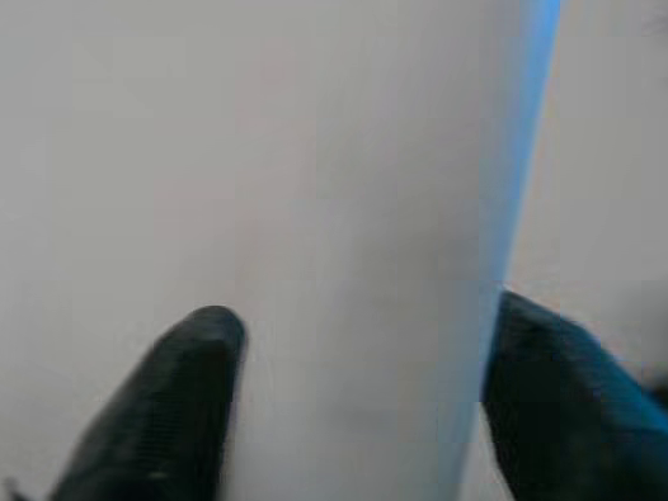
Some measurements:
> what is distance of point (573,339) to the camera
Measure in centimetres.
9.6 centimeters
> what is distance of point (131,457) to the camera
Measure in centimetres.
6.2 centimeters
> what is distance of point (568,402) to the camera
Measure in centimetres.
6.7 centimeters
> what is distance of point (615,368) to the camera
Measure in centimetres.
8.3 centimeters
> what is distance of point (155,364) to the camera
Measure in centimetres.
7.7 centimeters
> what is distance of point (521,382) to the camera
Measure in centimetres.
7.8 centimeters
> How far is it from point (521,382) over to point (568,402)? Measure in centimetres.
1.1 centimeters
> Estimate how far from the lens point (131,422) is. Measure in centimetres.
6.5 centimeters
